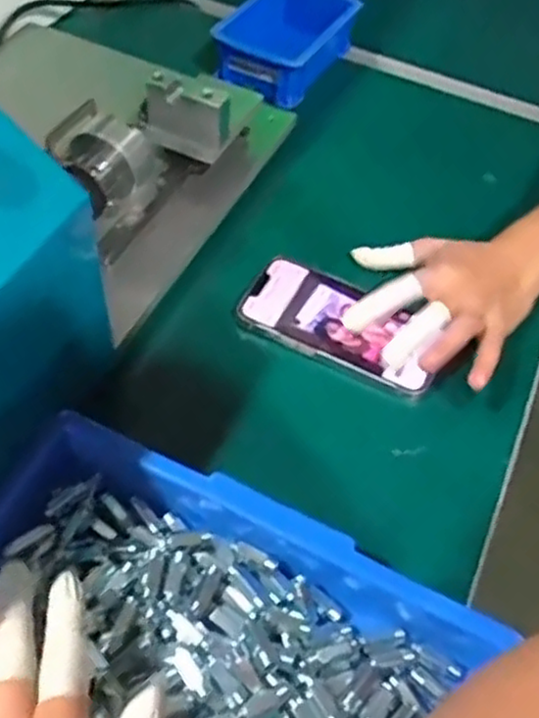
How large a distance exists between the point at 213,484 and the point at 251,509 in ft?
0.09

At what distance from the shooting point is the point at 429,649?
1.324 feet

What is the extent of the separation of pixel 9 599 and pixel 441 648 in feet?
0.75

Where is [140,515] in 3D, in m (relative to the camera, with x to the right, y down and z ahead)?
(-0.077, 0.093, 0.430)

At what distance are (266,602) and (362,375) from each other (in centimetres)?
17.8

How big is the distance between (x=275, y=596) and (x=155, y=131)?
35.9 cm

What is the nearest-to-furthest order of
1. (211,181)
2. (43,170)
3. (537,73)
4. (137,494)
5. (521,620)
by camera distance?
(43,170) < (137,494) < (211,181) < (537,73) < (521,620)

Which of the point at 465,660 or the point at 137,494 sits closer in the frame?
the point at 465,660

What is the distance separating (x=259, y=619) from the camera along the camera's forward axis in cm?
38.8

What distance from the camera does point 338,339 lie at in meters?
0.52

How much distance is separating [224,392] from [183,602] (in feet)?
0.51

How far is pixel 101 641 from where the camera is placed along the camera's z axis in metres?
0.38

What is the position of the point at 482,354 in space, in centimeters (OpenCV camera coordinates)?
(14.5, -0.3, 49.5)

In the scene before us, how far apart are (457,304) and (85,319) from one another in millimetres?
256

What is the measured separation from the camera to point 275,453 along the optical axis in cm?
49.8

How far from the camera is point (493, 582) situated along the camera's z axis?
1.49 metres

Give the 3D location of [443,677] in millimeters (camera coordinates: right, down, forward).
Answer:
(94, 172, 397)

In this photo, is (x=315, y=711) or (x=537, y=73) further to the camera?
(x=537, y=73)

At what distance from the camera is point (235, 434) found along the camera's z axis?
1.662ft

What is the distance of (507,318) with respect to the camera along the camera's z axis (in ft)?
1.67

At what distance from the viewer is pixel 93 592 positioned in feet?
1.30

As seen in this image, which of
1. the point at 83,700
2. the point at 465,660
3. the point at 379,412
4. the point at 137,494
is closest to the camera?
the point at 83,700

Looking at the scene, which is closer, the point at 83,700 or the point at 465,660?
the point at 83,700
